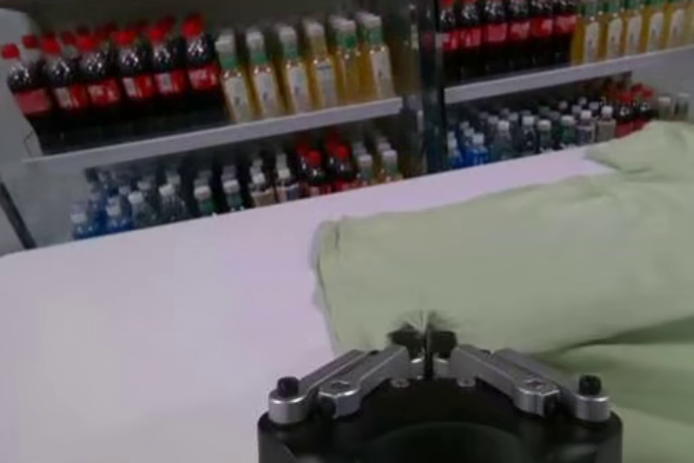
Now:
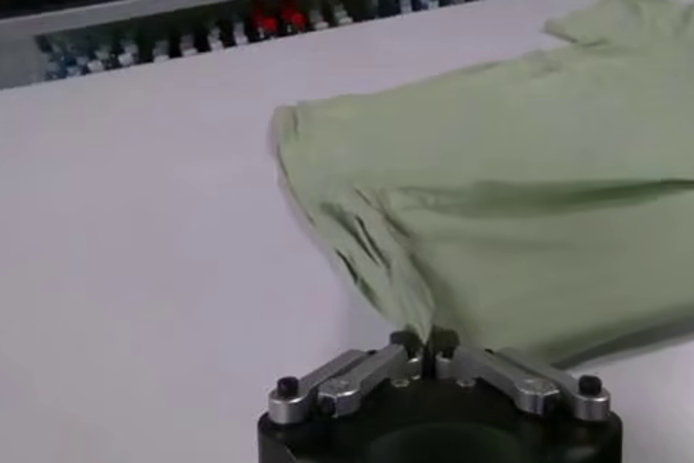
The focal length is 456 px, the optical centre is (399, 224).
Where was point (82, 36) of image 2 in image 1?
[128, 166]
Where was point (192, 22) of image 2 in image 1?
[236, 153]
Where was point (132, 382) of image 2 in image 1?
out of view
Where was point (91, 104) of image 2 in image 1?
[112, 275]
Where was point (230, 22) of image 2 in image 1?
[273, 154]
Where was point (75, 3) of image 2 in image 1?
[125, 139]
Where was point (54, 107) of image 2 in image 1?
[67, 277]
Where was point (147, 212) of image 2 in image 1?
out of view
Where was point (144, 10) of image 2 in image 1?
[190, 145]
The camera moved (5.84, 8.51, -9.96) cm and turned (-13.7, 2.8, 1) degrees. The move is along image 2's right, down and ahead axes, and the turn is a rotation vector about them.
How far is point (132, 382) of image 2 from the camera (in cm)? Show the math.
Match in image 1: out of view, so can't triangulate
Depth by eye ≈ 24.2 cm
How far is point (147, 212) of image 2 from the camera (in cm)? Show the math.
Match in image 1: out of view, so can't triangulate
Depth by eye ≈ 34.7 cm
